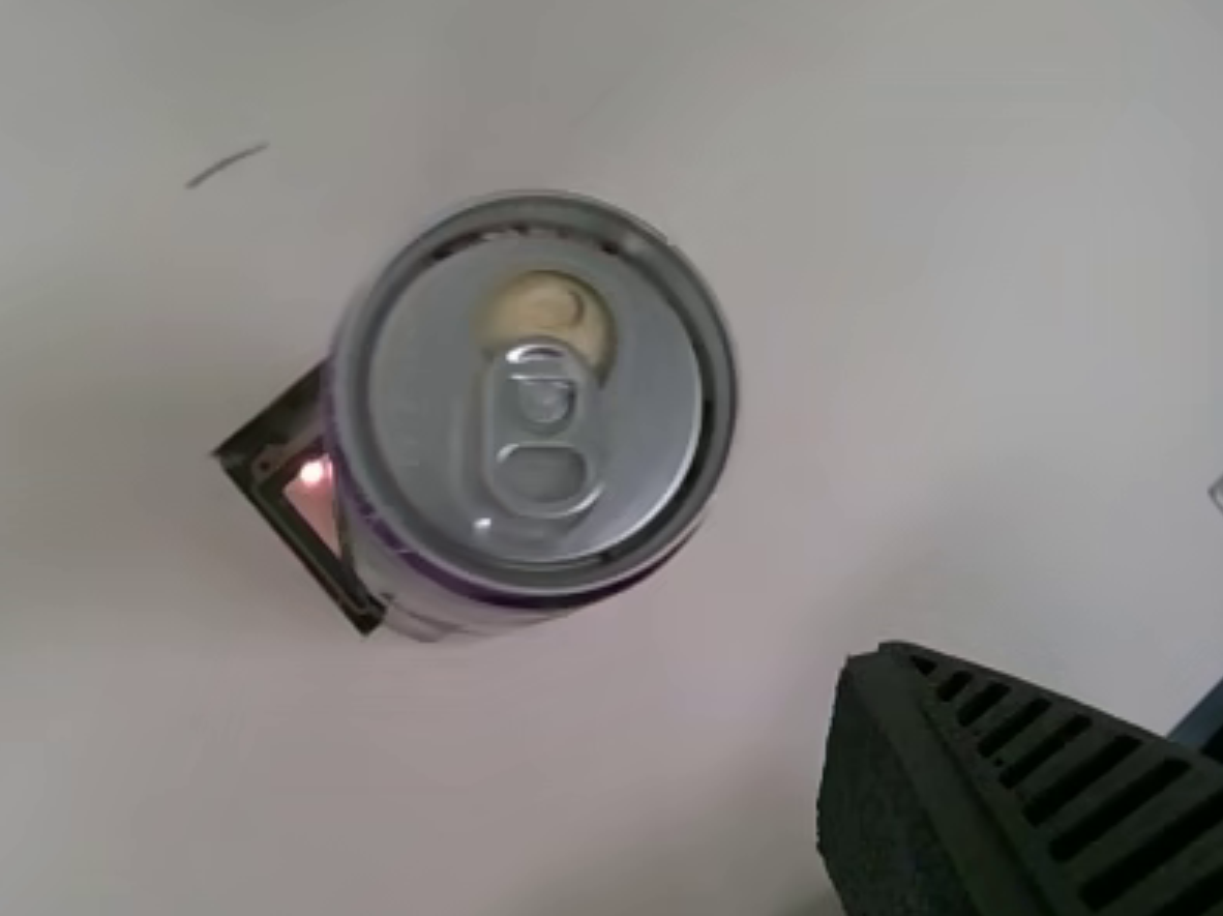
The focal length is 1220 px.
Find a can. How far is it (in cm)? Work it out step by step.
Position in the image: (535, 367)
Edges: (500, 194), (561, 611)
Size in the image = sqrt((561 - 500)**2 + (611 - 194)**2) = 421 px
Real size ~ 5.7 cm
Distance from the camera = focal length * real size / size in the image = 1220 * 5.7 / 421 = 16.5 cm
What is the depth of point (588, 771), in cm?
31.0
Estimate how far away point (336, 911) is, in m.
0.300
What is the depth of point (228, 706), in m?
0.302
